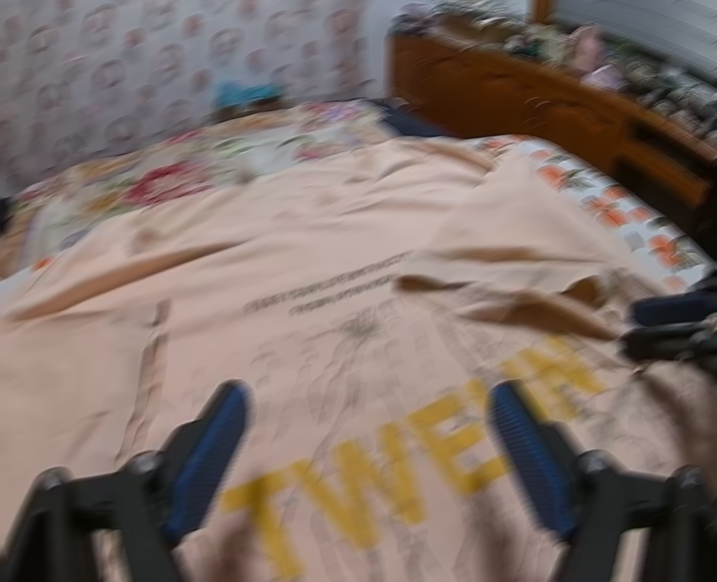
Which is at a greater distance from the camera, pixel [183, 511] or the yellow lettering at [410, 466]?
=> yellow lettering at [410, 466]
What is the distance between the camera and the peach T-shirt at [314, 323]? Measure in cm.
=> 19.1
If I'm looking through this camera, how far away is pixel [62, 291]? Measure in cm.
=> 19.5
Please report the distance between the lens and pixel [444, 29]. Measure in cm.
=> 148.1
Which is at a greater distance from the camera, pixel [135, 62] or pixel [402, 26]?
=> pixel [402, 26]
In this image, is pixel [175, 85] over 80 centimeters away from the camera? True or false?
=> True
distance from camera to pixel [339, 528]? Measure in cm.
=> 11.9
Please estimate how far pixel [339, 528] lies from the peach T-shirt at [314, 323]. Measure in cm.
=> 10.4
